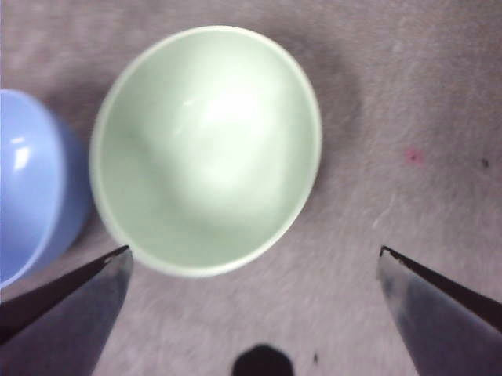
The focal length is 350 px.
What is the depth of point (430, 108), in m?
0.213
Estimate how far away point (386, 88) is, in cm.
22.2
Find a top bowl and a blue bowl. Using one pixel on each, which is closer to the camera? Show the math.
Top bowl: pixel (206, 142), depth: about 24.8 cm
Blue bowl: pixel (45, 189), depth: about 29.2 cm
Comparison: 24.8 < 29.2
Closer to the camera: top bowl
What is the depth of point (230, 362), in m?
0.232
